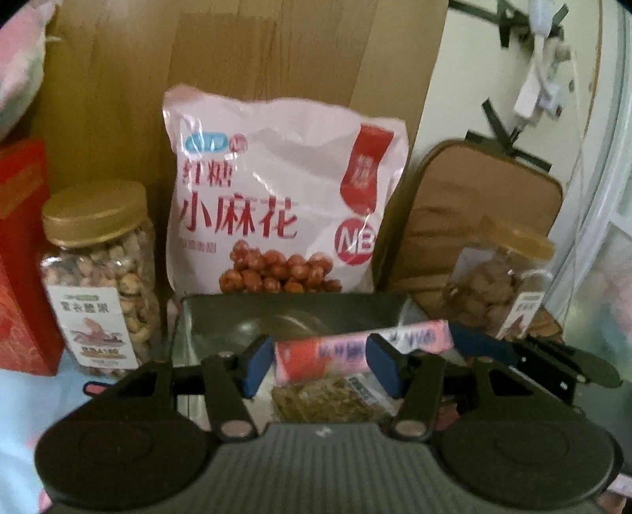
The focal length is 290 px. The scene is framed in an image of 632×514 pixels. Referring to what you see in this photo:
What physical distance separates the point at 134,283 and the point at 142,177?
0.385 ft

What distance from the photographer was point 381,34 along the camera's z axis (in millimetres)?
217

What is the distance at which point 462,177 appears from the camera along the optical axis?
325 millimetres

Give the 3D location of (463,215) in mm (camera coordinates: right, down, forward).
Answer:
(186, -74, 352)

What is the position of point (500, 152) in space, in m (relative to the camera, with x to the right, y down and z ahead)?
(0.245, -0.165, 0.329)

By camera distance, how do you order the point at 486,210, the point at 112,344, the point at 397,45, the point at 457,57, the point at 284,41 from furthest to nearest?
the point at 486,210
the point at 457,57
the point at 397,45
the point at 284,41
the point at 112,344

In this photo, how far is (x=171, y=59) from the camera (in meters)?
0.181

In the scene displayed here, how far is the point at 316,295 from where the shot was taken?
24.3 cm

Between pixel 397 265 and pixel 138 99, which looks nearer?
pixel 138 99

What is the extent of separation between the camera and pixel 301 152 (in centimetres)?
23.2

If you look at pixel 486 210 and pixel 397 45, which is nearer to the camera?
pixel 397 45

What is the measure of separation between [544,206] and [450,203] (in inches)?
9.39

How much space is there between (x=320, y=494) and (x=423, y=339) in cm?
15.7

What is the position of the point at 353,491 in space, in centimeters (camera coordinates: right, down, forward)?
(0.5, 3.7, 3.9)

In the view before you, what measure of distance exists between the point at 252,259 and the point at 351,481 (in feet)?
0.672

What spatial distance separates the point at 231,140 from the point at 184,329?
14.6cm

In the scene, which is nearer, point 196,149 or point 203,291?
point 196,149

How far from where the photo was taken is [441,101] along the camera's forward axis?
11.01 inches

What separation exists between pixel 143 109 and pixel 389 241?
314 millimetres

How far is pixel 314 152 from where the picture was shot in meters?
0.238

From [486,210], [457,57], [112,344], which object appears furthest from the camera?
[486,210]

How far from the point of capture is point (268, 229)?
22.9 cm

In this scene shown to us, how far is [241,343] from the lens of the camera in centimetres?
23.2
